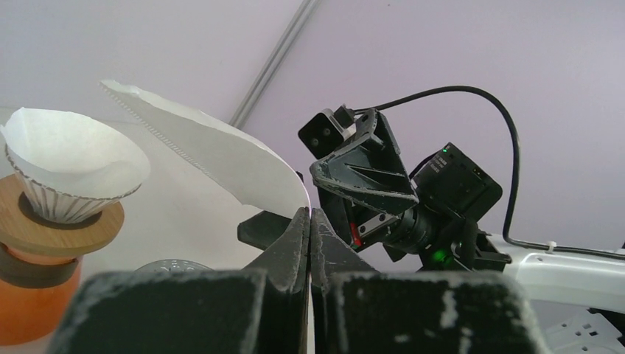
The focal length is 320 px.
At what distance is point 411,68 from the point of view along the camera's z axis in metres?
0.75

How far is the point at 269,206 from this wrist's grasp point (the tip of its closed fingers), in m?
0.03

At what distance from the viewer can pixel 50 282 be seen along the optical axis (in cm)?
28.4

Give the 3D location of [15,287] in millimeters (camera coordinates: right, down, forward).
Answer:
(-258, 95, 272)

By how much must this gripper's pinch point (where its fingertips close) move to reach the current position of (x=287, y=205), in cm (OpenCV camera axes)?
(-1.2, -0.4, 1.2)

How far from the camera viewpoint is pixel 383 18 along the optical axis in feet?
2.55

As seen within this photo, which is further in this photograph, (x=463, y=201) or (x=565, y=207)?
(x=565, y=207)

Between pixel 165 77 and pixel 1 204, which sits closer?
pixel 1 204

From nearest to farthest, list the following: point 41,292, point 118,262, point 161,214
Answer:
point 41,292 → point 118,262 → point 161,214

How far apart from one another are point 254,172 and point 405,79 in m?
0.69

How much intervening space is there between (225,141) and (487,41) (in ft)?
2.39

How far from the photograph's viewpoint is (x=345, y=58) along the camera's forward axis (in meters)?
0.82

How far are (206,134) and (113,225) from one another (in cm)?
21.8

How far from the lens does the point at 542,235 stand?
0.64 m

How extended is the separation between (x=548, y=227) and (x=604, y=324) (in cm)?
30.5

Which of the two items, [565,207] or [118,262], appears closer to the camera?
[118,262]

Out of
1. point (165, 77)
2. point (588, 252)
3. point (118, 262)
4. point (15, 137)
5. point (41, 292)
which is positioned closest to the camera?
point (15, 137)

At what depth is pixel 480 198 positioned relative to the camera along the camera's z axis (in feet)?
1.00

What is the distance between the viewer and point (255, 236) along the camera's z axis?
22.6 cm

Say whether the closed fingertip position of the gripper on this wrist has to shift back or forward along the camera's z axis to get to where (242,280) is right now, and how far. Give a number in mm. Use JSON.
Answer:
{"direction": "back", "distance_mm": 115}

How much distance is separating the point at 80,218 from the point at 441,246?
337 mm

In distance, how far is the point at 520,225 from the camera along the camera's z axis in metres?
0.66

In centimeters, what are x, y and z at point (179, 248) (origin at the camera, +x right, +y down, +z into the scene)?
(-22.1, 11.5, 51.9)

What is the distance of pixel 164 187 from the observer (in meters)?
0.62

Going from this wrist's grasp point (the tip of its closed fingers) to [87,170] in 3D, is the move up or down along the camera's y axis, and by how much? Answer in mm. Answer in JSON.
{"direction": "up", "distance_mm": 24}

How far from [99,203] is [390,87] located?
67.5cm

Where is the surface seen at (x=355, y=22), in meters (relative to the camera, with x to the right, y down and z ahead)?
(0.106, -0.399, 0.809)
